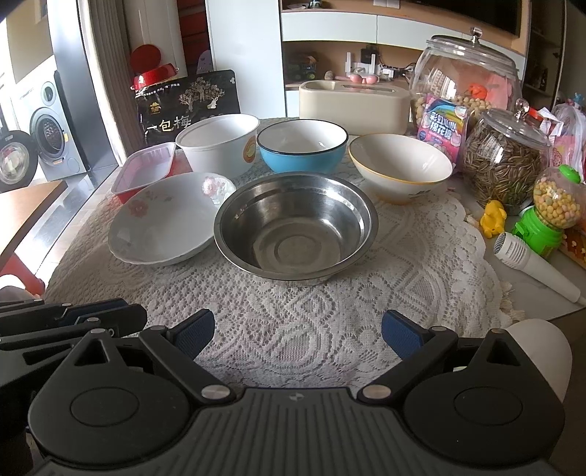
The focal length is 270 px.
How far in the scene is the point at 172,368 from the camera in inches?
2.45

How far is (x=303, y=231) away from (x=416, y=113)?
0.404 m

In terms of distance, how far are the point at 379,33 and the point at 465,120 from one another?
1395 mm

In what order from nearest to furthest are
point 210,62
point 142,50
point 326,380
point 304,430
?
point 304,430
point 326,380
point 142,50
point 210,62

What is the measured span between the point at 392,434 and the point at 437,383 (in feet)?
0.069

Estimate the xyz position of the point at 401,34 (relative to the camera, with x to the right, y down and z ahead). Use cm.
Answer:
(64.2, -130.8, 119.6)

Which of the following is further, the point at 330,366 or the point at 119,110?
the point at 119,110

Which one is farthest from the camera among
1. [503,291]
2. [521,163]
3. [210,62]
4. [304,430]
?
[210,62]

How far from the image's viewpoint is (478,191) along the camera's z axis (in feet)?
1.213

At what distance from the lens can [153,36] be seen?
1113mm

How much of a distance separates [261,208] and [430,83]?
470 millimetres

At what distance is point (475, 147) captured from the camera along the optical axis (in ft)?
1.184

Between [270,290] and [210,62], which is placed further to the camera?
[210,62]

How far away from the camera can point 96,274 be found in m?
0.305

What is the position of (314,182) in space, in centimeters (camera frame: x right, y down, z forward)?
(2.2, -8.1, 33.6)

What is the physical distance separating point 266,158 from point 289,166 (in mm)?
40

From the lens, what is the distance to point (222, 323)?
260 mm

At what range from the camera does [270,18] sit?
3.890ft

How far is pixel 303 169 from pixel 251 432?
0.354 metres

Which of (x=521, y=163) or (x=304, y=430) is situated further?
(x=521, y=163)

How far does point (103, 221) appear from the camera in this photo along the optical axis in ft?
1.266

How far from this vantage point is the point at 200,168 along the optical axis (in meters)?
0.410

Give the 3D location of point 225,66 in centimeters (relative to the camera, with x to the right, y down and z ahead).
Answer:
(-45.8, -116.5, 143.0)
